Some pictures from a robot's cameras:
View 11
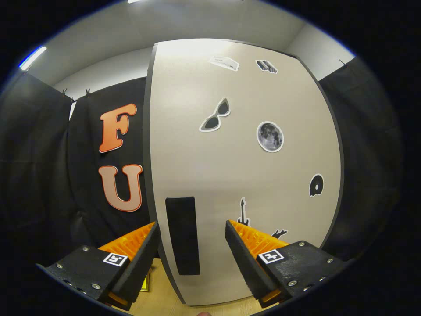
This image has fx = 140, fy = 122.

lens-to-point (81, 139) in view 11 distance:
637 mm
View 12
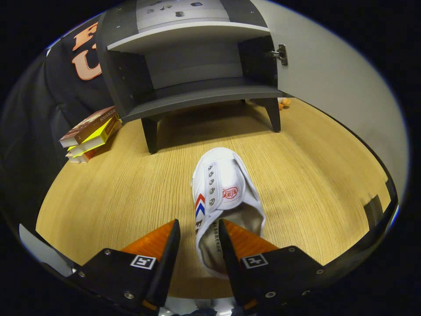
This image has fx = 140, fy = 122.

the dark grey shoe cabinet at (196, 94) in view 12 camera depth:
271 mm
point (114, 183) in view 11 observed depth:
632 mm
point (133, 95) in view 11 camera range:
713 mm
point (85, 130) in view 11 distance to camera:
651 mm
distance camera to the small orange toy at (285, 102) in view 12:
437 mm
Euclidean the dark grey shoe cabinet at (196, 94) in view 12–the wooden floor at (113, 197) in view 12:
297 mm
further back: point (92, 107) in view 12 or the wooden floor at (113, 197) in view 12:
Point (92, 107) in view 12
